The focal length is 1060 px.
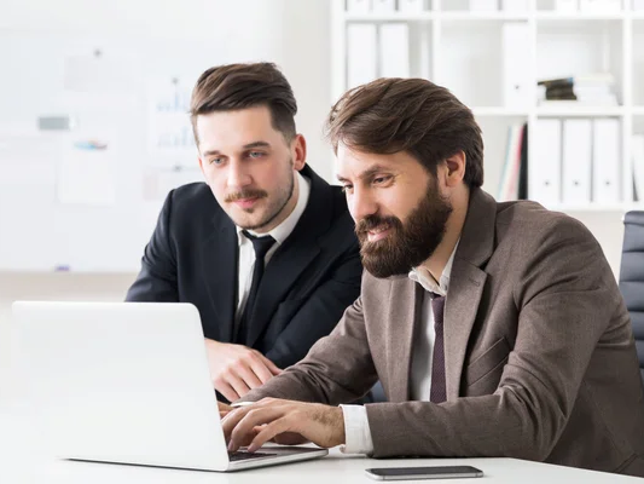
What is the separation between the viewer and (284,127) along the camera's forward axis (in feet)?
8.53

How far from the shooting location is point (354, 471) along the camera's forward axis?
138 cm

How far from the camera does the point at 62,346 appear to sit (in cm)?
144

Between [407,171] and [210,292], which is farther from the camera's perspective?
[210,292]

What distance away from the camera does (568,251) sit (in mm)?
1774

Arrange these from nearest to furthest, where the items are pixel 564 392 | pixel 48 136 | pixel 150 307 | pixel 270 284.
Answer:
pixel 150 307 → pixel 564 392 → pixel 270 284 → pixel 48 136

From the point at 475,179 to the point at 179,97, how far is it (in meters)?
2.16

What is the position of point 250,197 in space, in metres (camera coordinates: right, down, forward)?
(-0.17, -0.10, 2.51)

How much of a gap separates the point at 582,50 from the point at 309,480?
307 centimetres

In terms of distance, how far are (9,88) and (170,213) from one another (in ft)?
4.73

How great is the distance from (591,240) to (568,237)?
5 centimetres

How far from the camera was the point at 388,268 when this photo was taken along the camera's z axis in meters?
1.90

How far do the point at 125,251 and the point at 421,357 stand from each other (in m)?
2.18

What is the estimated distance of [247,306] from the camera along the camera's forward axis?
2.63m

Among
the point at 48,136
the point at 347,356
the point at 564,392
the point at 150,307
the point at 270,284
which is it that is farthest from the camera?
the point at 48,136

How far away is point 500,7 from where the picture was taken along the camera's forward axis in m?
3.84

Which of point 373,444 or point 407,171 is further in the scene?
point 407,171

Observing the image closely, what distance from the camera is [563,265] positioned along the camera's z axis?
5.74ft

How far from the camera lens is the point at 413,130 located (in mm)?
1879

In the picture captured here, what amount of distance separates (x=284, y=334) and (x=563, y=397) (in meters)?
0.99

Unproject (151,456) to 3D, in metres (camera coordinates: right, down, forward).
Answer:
(-0.23, 0.29, 1.42)

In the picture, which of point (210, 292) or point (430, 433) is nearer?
point (430, 433)

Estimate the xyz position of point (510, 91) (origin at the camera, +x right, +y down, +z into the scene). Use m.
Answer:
(0.68, -0.54, 3.80)
